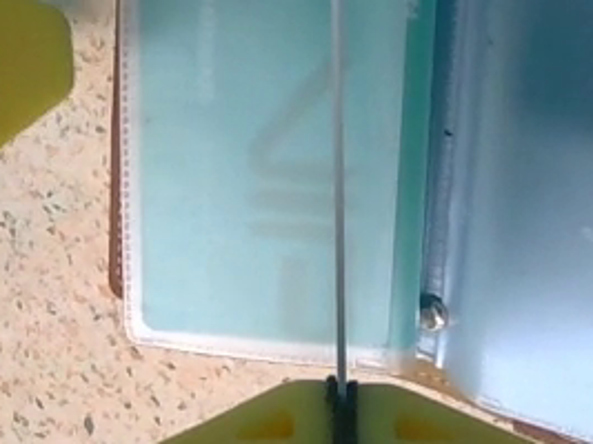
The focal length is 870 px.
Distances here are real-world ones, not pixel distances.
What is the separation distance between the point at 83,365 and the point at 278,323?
7.9 cm

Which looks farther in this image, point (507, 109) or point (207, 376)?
point (207, 376)

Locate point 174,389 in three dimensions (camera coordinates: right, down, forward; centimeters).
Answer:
(-3.0, 4.1, 22.3)

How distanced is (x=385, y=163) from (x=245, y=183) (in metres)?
0.032

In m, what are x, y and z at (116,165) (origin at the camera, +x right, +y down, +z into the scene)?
(-0.044, -0.014, 0.214)

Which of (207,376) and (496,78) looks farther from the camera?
(207,376)

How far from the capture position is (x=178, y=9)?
0.570ft

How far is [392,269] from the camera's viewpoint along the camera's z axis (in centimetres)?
16.4

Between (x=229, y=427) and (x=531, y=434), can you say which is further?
(x=531, y=434)

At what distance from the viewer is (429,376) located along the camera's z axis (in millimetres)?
172

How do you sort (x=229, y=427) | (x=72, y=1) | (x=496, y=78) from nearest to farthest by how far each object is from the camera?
(x=229, y=427)
(x=496, y=78)
(x=72, y=1)

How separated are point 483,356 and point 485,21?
6.0cm

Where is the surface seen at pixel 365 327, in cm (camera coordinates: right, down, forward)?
(1.3, 2.0, 16.9)

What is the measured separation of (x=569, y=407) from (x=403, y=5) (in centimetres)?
7.6

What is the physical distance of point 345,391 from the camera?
89mm

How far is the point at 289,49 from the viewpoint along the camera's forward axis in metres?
0.163

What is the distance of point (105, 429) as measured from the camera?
0.789 feet

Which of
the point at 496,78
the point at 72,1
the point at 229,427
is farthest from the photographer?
the point at 72,1

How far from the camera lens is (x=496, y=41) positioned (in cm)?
14.4

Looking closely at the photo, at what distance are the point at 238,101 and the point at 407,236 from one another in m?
0.043

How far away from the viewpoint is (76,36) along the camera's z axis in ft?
0.692

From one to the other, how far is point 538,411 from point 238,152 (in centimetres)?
7.4

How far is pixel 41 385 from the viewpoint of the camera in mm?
251
